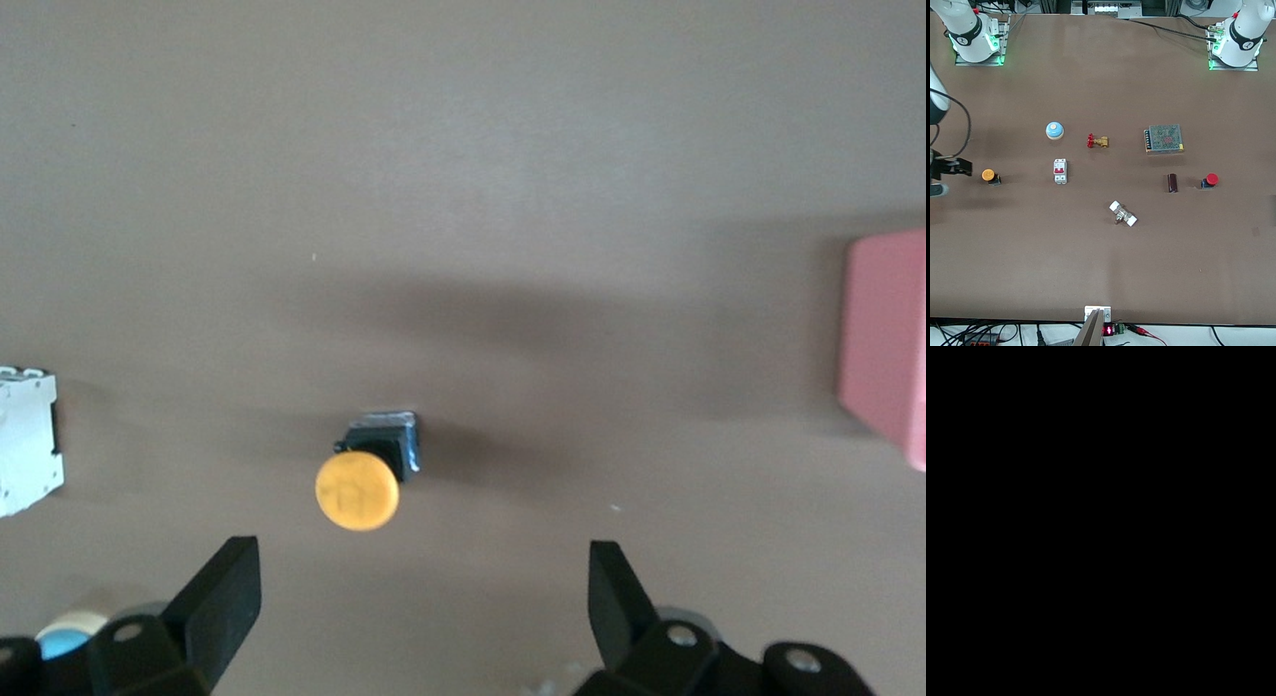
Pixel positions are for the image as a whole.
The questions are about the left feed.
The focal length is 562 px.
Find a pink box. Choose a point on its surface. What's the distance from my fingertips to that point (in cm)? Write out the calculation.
Where the fingertips would meet: pixel (430, 554), depth ≈ 16.4 cm
Pink box: pixel (885, 342), depth ≈ 26.4 cm
Ahead = object depth - fingertip depth = 26.4 - 16.4 = 10.0 cm
Right of the fingertips ≈ 21.0 cm
Down from the fingertips ≈ -6.3 cm
Distance = sqrt(ahead^2 + right^2 + down^2) = sqrt(10.0^2 + 21.0^2 + (-6.3)^2) = 24.1 cm
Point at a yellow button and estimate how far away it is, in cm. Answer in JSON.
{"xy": [360, 486], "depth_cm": 25.8}
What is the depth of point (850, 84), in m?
0.279
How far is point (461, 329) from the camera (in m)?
0.319
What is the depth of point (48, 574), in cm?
37.4
